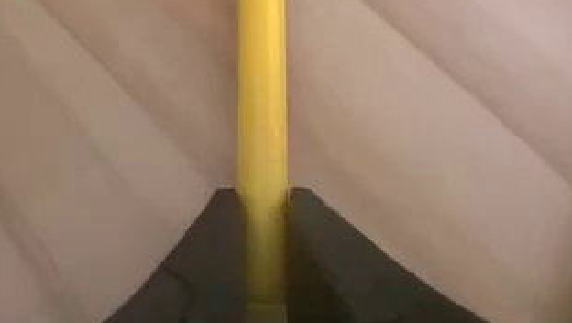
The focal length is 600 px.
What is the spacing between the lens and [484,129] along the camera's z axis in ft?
0.364

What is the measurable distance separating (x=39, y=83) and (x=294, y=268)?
0.053 m

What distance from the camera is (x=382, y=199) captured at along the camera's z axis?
10.2 centimetres

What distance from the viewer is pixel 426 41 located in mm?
115

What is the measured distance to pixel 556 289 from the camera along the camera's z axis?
0.340 feet

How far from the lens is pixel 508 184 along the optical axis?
108mm

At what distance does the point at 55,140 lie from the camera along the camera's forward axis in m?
0.094

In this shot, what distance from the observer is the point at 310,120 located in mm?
104

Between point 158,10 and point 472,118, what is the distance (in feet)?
0.195

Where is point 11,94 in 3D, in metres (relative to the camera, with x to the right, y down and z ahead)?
(-0.047, -0.011, 0.096)

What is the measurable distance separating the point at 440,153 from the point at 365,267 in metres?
0.036

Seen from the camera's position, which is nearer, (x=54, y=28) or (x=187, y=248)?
(x=187, y=248)

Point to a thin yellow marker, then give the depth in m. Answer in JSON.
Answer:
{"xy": [259, 2], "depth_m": 0.102}

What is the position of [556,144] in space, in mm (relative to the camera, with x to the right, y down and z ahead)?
(48, -3, 113)

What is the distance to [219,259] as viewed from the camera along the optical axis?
0.255ft

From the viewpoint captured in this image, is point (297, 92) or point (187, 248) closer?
point (187, 248)

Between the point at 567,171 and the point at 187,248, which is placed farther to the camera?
the point at 567,171

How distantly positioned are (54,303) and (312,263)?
38 mm
